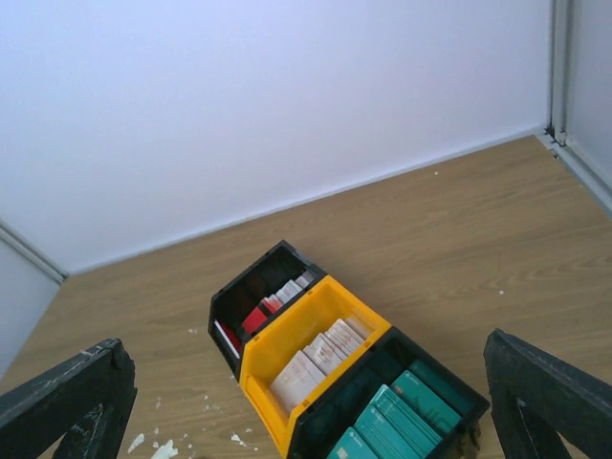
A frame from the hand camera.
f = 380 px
Left or right: which way must the jaws travel to line up with the teal credit card near <351, 440>?
1. right 2. left
1
Gripper vs the teal credit card near <351, 440> in the camera picture: move up or move down to point straight at it?
1. down 2. up
1
Please estimate how far the teal credit card near <351, 440> lies ahead of the gripper tips along its pointing axis.
1. 0.183 m 2. 0.038 m 3. 0.083 m
1
